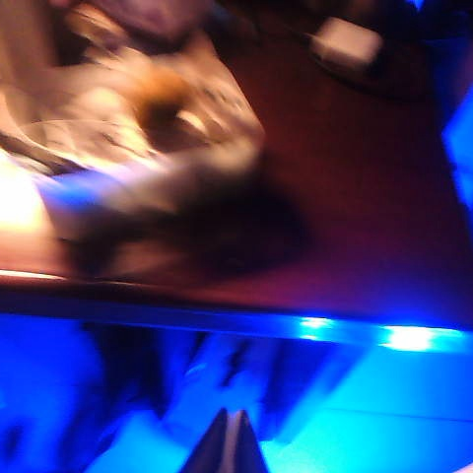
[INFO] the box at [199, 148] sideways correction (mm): 69 to the left
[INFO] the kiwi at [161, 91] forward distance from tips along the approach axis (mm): 384
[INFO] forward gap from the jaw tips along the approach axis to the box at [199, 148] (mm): 356
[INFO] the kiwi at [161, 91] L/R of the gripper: left
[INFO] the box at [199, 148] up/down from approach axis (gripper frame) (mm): 55 down
